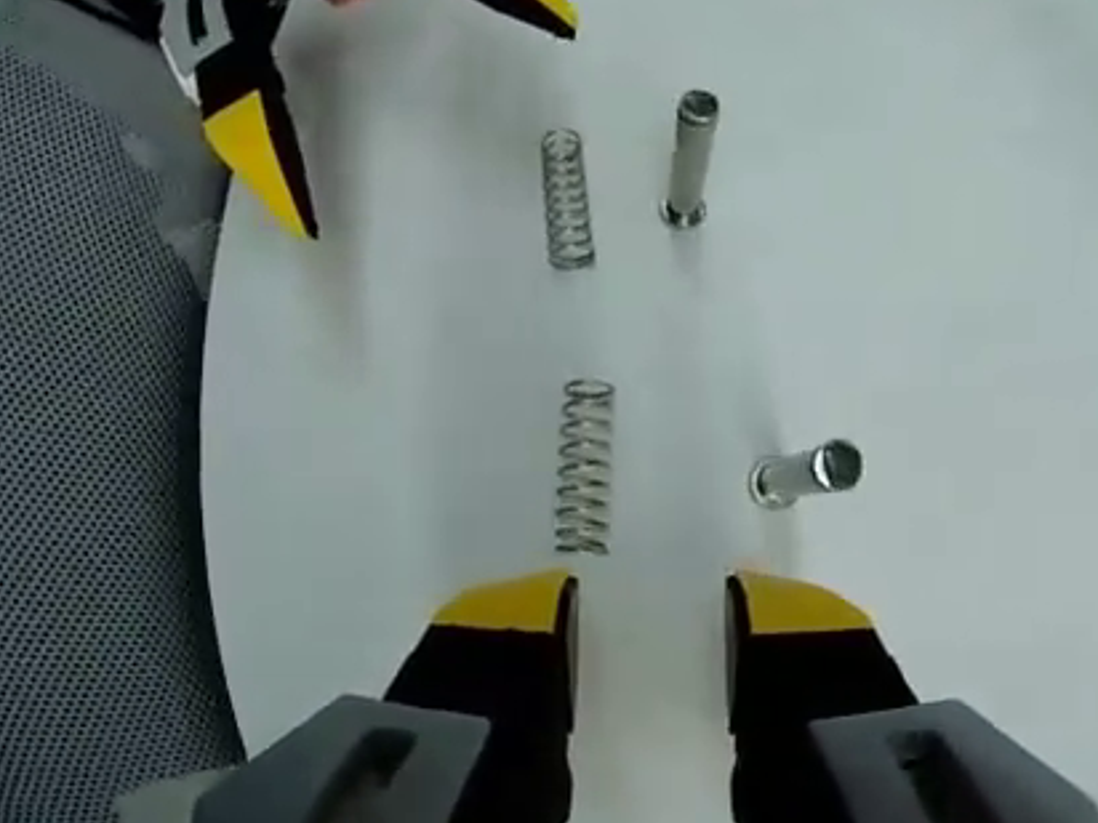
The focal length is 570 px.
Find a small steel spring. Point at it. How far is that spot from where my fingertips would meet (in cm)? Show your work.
Where the fingertips would meet: pixel (647, 595), depth ~ 12.5 cm
Small steel spring: pixel (590, 398), depth ~ 17.7 cm
Ahead = object depth - fingertip depth = 17.7 - 12.5 = 5.2 cm
Right of the fingertips ~ -1.7 cm
Down from the fingertips ~ -4.3 cm
Straight-line distance = sqrt(ahead**2 + right**2 + down**2) = sqrt(5.2**2 + (-1.7)**2 + (-4.3)**2) = 7.0 cm
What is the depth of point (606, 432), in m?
0.173
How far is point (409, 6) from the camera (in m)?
0.247
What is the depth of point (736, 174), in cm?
20.6
